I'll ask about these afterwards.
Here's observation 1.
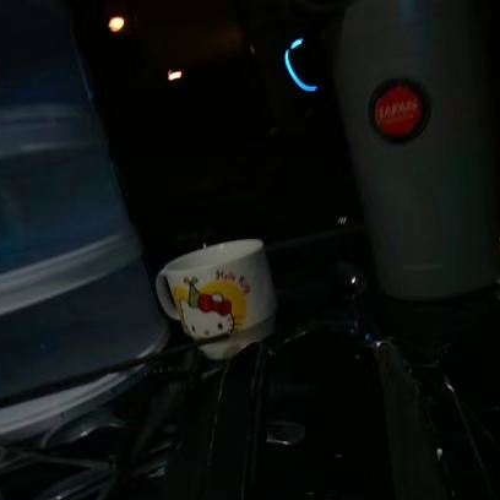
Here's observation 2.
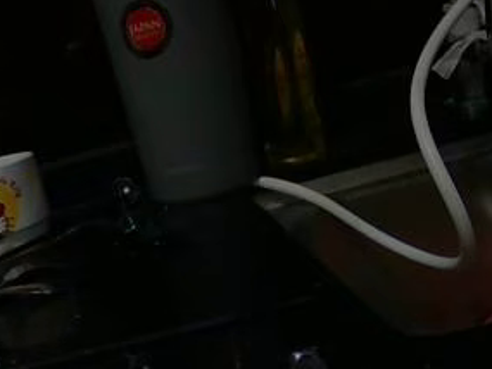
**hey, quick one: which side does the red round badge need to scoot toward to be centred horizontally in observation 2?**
Right.

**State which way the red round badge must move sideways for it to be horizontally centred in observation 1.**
Left.

